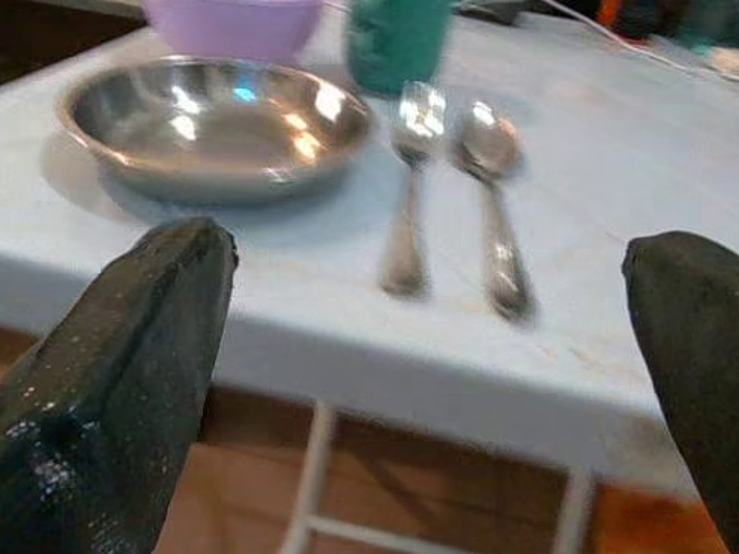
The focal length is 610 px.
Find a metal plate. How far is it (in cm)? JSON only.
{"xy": [218, 122], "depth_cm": 35.8}
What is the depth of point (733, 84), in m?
0.677
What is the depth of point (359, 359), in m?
0.229
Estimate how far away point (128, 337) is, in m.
0.066
